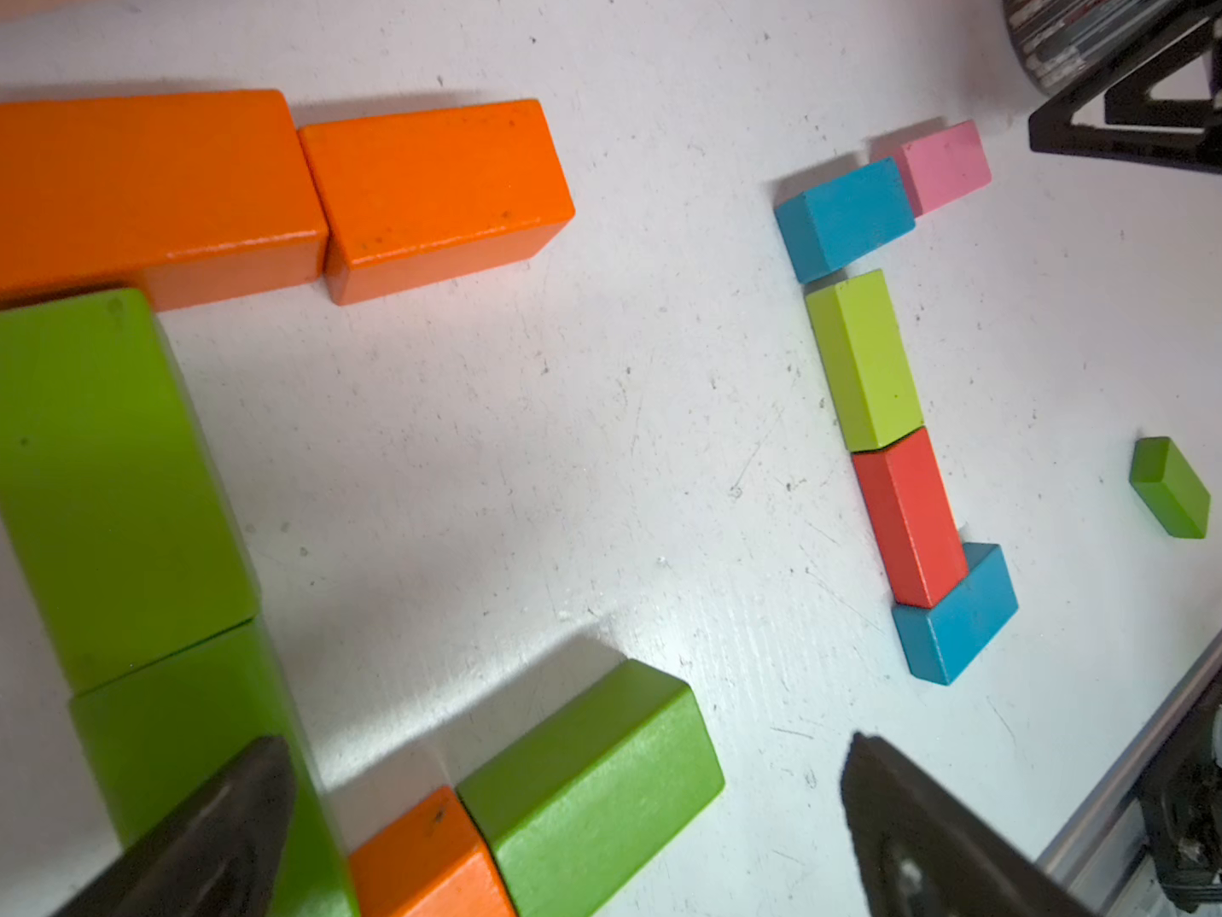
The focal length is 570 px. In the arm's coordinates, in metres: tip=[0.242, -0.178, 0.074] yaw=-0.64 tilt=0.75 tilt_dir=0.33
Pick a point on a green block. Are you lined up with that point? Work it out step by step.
Green block: pixel (584, 798)
Spot straight below the gripper: (455, 684)
Error right in the picture ≈ 0.023 m
Error up in the picture ≈ -0.020 m
Picture right, in the arm's axes = (cos(yaw), sin(yaw)) = (cos(-0.64), sin(-0.64)) = (0.802, -0.597)
Picture up, in the arm's axes = (-sin(yaw), cos(yaw)) = (0.597, 0.802)
Move = error right * picture right + error up * picture up = 0.023 * (0.802, -0.597) + (-0.020) * (0.597, 0.802) = (0.007, -0.030) m
Target = tip + move = (0.242, -0.178) + (0.007, -0.030) = (0.249, -0.208) m
Length of the move = sqrt(0.007^2 + (-0.030)^2) = 0.031 m
Lined up (within 0.02 m)? 0.031 >= 0.02, so no
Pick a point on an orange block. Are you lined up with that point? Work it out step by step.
Orange block: pixel (157, 193)
Spot straight below the gripper: (455, 684)
Error right in the picture ≈ -0.066 m
Error up in the picture ≈ 0.093 m
Picture right, in the arm's axes = (cos(yaw), sin(yaw)) = (cos(-0.64), sin(-0.64)) = (0.802, -0.597)
Picture up, in the arm's axes = (-sin(yaw), cos(yaw)) = (0.597, 0.802)
Move = error right * picture right + error up * picture up = -0.066 * (0.802, -0.597) + 0.093 * (0.597, 0.802) = (0.003, 0.114) m
Target = tip + move = (0.242, -0.178) + (0.003, 0.114) = (0.245, -0.064) m
Length of the move = sqrt(0.003^2 + 0.114^2) = 0.114 m
Lined up (within 0.02 m)? 0.114 >= 0.02, so no
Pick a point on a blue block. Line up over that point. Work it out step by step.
Blue block: pixel (948, 631)
Spot straight below the gripper: (455, 684)
Error right in the picture ≈ 0.191 m
Error up in the picture ≈ -0.002 m
Picture right, in the arm's axes = (cos(yaw), sin(yaw)) = (cos(-0.64), sin(-0.64)) = (0.802, -0.597)
Picture up, in the arm's axes = (-sin(yaw), cos(yaw)) = (0.597, 0.802)
Move = error right * picture right + error up * picture up = 0.191 * (0.802, -0.597) + (-0.002) * (0.597, 0.802) = (0.152, -0.116) m
Target = tip + move = (0.242, -0.178) + (0.152, -0.116) = (0.394, -0.294) m
Length of the move = sqrt(0.152^2 + (-0.116)^2) = 0.191 m
Lined up before the move (within 0.02 m)? 0.191 >= 0.02, so no
